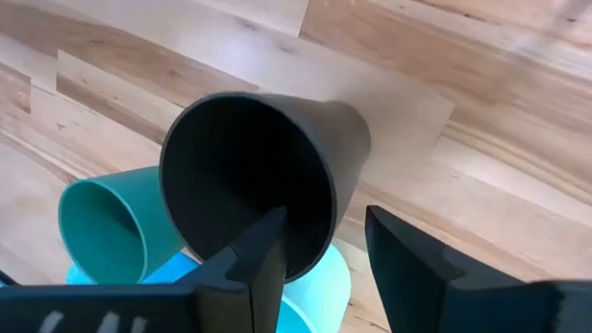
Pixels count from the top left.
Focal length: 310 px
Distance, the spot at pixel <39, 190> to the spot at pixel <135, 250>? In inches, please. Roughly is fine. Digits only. 10
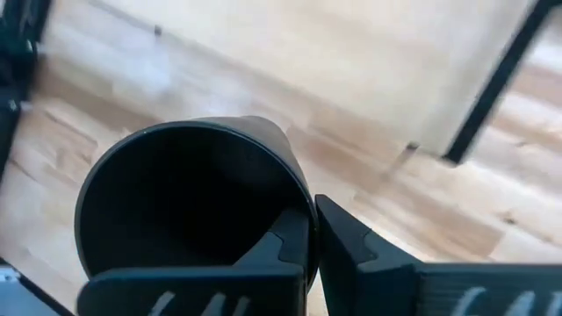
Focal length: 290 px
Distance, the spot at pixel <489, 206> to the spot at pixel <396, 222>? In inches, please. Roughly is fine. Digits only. 4
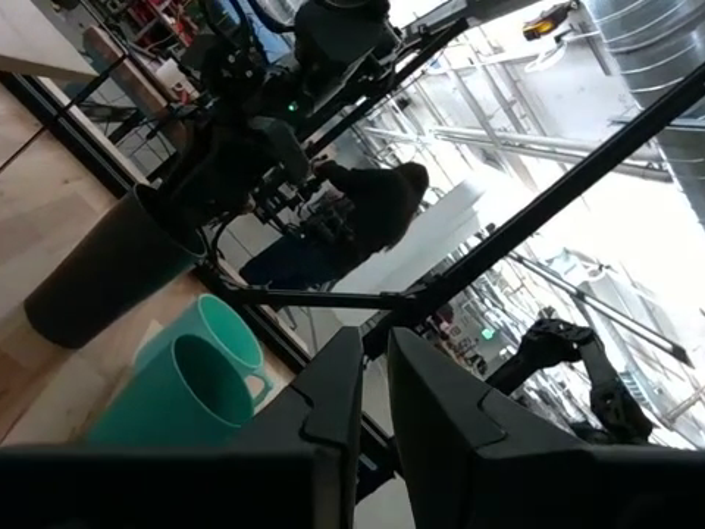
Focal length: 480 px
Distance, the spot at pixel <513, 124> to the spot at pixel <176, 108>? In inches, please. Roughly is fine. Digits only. 131
